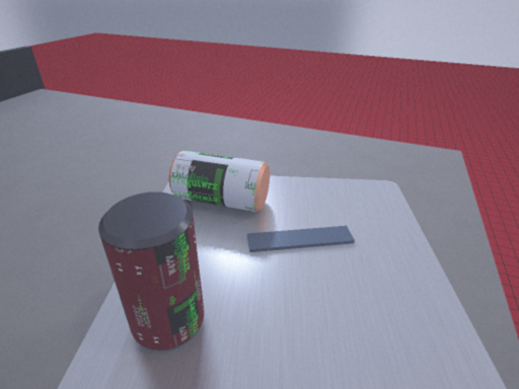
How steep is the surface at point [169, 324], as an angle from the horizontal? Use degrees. 90
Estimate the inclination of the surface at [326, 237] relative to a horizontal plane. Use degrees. 2
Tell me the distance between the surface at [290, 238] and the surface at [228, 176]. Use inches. 4.2
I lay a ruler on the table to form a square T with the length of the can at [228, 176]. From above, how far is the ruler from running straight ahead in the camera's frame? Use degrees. 15
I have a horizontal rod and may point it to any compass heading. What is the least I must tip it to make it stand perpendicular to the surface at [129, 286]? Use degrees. 0
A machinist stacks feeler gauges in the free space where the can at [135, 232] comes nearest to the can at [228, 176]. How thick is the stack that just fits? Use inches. 5.1
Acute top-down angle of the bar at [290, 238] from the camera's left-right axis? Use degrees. 8
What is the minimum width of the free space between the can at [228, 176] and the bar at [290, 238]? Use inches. 1.3
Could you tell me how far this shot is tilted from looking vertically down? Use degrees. 56
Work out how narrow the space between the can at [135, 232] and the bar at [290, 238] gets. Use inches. 3.3
